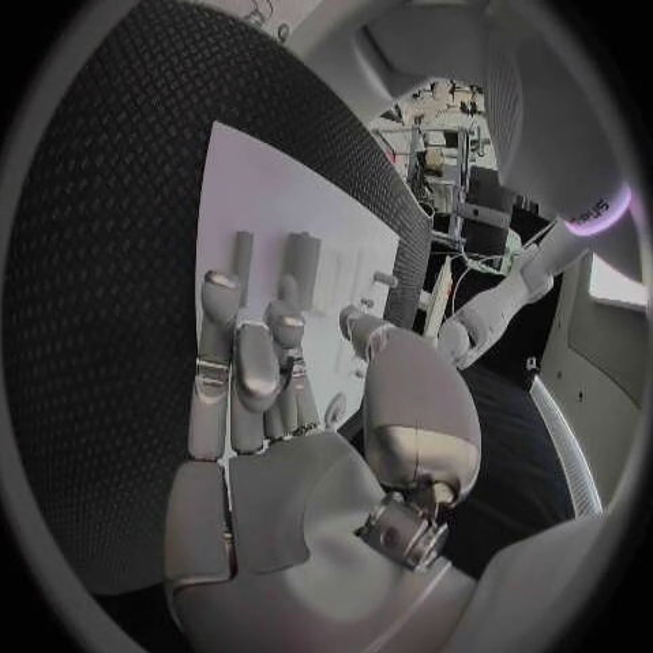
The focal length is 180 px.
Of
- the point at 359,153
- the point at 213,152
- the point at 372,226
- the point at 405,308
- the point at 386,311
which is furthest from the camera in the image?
the point at 405,308

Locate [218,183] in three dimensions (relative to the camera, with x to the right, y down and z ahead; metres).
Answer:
(-0.083, -0.090, 0.112)

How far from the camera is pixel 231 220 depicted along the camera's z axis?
0.427 ft

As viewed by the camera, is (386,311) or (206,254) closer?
(206,254)

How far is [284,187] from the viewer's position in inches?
6.11

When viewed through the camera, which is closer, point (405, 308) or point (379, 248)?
point (379, 248)

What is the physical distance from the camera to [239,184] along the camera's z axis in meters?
0.125

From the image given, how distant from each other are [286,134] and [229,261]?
0.367 feet

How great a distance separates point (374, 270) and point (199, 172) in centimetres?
29.1

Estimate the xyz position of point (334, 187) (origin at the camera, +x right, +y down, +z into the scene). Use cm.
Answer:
(1.1, -13.5, 20.0)

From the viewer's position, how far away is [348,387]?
398 mm

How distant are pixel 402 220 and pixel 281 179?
33.2 centimetres

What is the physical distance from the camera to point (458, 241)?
3.091 ft

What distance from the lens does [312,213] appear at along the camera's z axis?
0.621 feet

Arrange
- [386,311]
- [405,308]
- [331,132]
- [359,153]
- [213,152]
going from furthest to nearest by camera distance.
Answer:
[405,308] → [386,311] → [359,153] → [331,132] → [213,152]

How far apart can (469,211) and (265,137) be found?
128.8 cm

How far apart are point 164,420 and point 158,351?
0.196 feet

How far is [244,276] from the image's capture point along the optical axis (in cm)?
13.8

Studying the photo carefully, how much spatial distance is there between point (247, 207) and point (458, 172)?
130.3cm

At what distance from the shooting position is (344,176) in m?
0.210

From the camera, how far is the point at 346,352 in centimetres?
34.0

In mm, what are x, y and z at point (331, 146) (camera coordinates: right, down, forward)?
(8, -171, 180)

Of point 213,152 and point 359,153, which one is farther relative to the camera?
point 359,153
